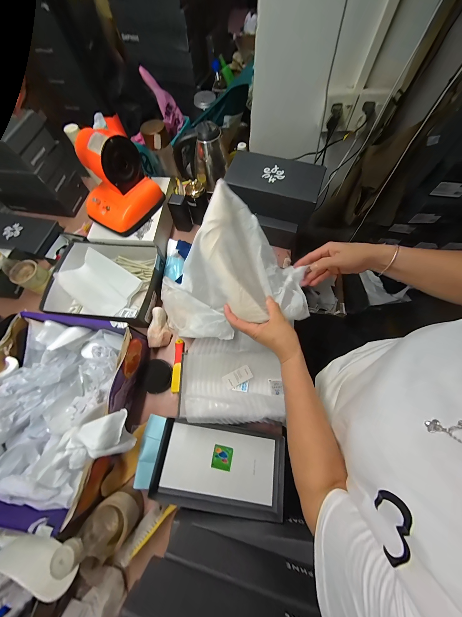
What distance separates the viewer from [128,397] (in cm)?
56.0

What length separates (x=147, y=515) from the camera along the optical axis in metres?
0.475

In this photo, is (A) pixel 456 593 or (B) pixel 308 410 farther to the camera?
(B) pixel 308 410

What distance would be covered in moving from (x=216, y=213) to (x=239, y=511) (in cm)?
63.1

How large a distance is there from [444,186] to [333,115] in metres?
0.488

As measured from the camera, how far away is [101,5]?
3.598ft

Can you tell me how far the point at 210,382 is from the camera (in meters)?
0.551

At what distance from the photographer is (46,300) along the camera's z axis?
626 millimetres

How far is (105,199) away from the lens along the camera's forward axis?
619mm

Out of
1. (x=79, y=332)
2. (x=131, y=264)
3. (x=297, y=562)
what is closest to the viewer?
(x=297, y=562)

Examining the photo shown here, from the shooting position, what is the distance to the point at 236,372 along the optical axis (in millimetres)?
553

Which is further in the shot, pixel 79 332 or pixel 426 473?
pixel 79 332

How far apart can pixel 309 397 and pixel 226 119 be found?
0.910 metres

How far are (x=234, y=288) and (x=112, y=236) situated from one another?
1.739 feet

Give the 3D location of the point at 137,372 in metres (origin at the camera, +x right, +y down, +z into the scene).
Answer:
(-0.268, 0.185, 0.582)

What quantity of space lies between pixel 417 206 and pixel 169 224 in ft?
3.170

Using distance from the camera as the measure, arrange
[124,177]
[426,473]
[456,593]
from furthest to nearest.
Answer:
1. [124,177]
2. [426,473]
3. [456,593]

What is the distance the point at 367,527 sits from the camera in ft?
0.623

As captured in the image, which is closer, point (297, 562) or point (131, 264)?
point (297, 562)

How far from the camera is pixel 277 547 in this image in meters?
0.391

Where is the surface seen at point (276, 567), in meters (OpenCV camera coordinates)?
(0.079, 0.453, 0.353)

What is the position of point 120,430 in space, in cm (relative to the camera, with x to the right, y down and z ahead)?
(-24.8, 27.3, 45.2)
